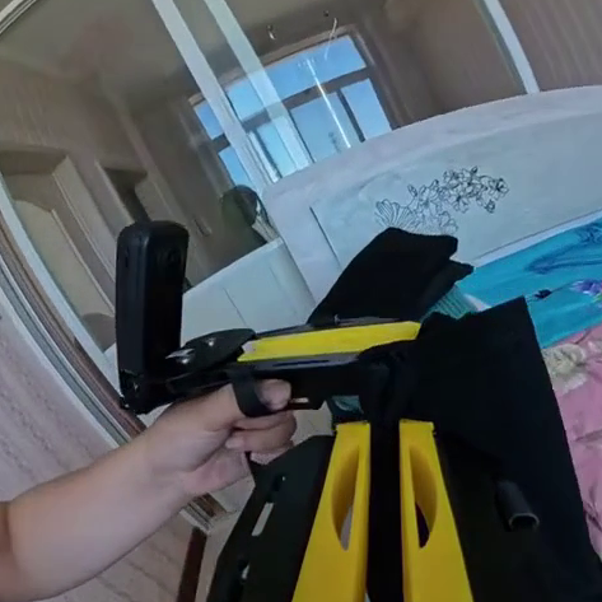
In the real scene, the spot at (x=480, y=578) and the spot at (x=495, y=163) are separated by 47 inches, point to point.
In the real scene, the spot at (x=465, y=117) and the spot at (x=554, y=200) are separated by 15 inches, point to point.
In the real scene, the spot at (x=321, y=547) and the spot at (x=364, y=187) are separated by 41 inches, point to point.
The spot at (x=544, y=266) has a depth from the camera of 35 inches.
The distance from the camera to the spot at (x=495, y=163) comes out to 39 inches.
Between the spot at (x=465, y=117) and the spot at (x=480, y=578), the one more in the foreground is the spot at (x=480, y=578).
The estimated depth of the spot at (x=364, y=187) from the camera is 40 inches.
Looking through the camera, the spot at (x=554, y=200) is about 39 inches away.
